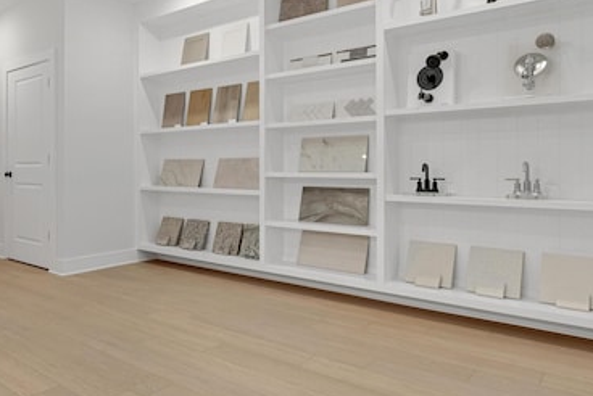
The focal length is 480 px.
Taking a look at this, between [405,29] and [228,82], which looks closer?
[405,29]

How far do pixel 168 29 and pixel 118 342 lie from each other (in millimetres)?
3469

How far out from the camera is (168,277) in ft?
13.8

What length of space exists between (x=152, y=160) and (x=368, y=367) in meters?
3.33

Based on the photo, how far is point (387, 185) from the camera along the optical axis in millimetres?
3496

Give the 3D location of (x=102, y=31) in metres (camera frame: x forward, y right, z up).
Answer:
(4.40, -1.90, 1.64)

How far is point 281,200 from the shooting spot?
13.7 feet

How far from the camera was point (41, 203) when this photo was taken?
14.2ft

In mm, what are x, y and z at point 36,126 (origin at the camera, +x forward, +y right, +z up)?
(4358, -2572, 708)

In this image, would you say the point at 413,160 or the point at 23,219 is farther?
the point at 23,219

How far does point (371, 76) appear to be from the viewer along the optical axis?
3.76 meters

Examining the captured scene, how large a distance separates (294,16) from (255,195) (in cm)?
154

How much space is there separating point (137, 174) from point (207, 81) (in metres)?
1.20

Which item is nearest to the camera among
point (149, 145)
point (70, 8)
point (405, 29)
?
point (405, 29)

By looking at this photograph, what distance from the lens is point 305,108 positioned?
13.2 ft

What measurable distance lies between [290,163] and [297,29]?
3.63 feet

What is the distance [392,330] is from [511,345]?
0.61 m

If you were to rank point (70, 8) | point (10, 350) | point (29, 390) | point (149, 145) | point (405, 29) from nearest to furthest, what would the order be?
point (29, 390), point (10, 350), point (405, 29), point (70, 8), point (149, 145)

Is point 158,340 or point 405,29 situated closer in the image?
point 158,340

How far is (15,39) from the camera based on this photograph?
454 cm

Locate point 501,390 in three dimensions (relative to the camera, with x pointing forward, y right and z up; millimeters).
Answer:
(2287, 854, -822)

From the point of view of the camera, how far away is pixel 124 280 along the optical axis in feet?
13.1

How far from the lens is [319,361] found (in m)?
2.47
